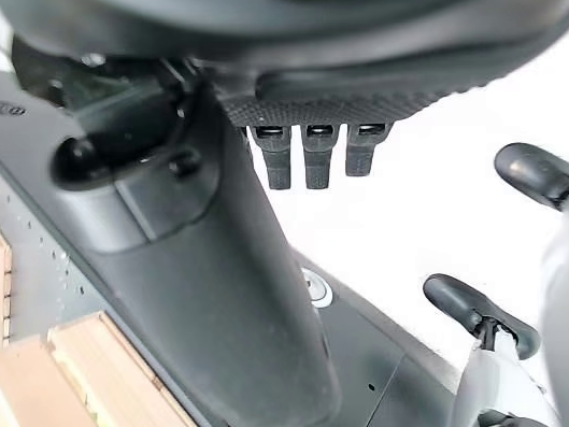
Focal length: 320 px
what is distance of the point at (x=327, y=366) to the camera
0.091 metres or so.
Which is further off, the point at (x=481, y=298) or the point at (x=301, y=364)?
I'd go with the point at (x=481, y=298).
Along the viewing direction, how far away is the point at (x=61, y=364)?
0.393 metres or so.
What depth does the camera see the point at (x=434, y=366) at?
About 0.606 metres.
